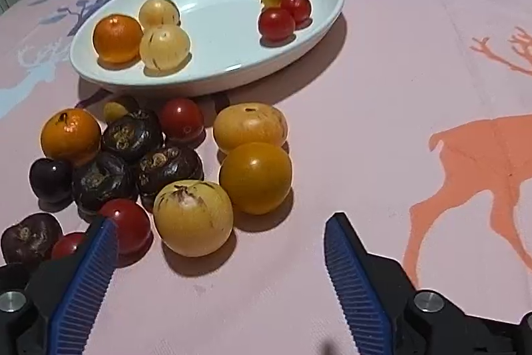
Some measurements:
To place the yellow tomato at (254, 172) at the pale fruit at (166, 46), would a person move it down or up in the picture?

up

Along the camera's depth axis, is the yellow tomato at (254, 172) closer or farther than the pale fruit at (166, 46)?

closer

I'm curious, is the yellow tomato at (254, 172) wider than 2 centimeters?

yes

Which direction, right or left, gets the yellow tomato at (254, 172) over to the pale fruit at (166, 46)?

left

